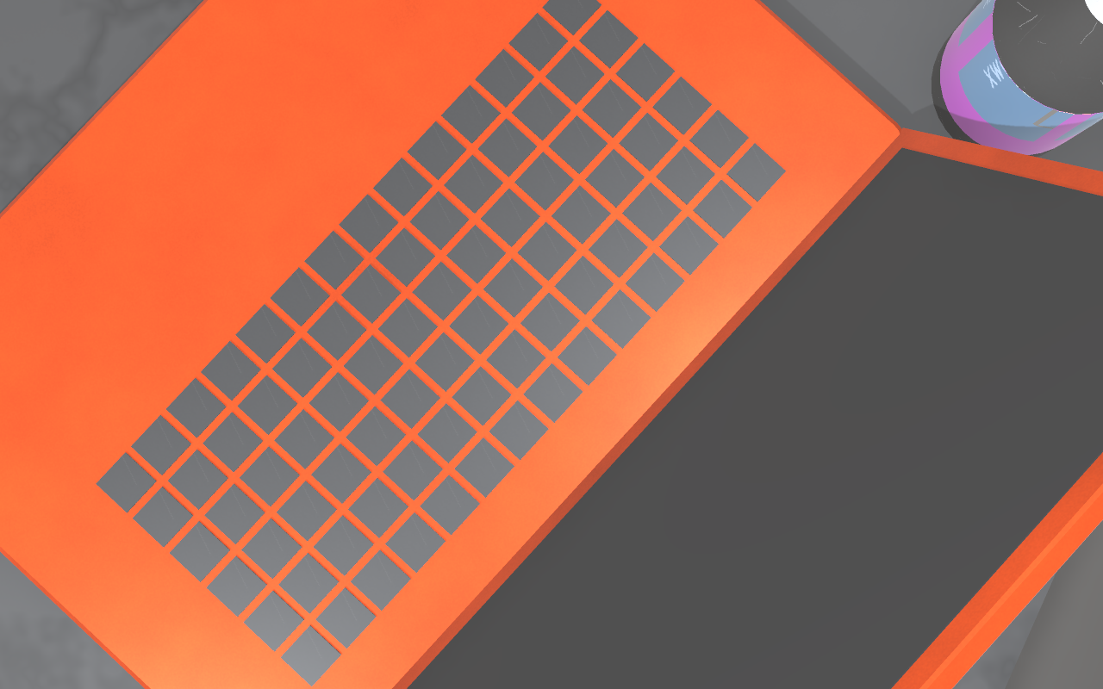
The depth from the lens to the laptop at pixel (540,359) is 61 centimetres.
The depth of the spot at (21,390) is 61 centimetres.
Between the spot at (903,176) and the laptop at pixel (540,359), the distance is 15 centimetres.
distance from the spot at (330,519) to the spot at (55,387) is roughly 12 centimetres
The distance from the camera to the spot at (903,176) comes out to 60 centimetres.
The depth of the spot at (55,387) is 61 centimetres.
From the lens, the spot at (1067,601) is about 59 centimetres away.
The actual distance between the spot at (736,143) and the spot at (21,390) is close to 29 centimetres.
